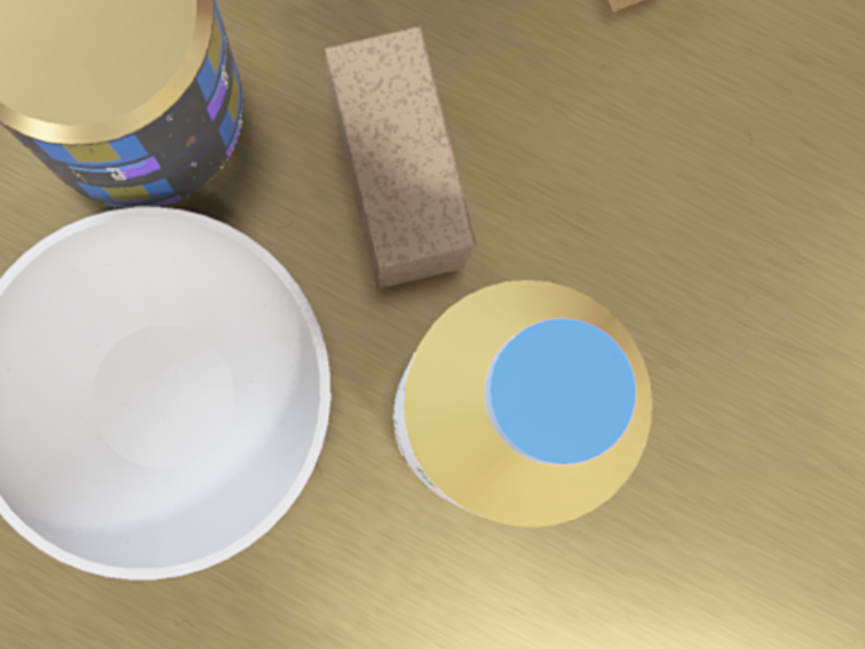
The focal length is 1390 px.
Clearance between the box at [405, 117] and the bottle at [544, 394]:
21 millimetres
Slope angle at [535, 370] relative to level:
0°
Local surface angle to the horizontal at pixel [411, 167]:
0°
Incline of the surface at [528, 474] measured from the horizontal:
65°
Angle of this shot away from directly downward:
6°
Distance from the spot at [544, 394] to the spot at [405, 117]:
166 millimetres
